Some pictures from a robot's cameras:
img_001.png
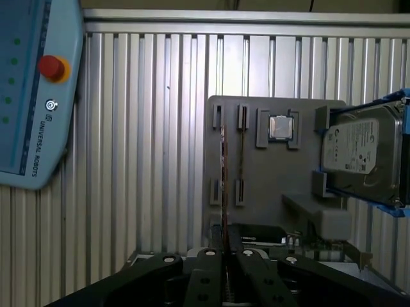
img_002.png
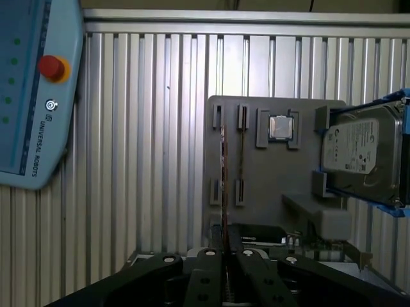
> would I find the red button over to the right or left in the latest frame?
left
